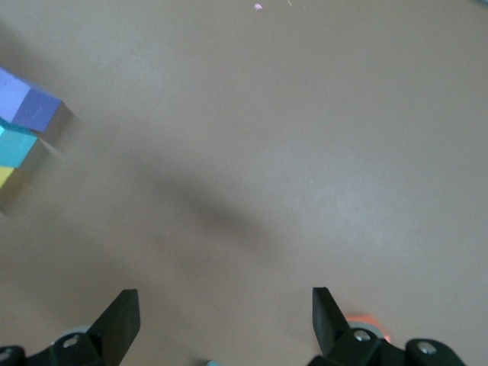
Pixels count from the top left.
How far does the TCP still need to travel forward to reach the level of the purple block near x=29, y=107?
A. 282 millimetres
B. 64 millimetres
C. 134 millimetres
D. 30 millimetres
A.
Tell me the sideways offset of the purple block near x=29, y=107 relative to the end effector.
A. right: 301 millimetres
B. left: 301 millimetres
B.
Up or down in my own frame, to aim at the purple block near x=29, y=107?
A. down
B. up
B.
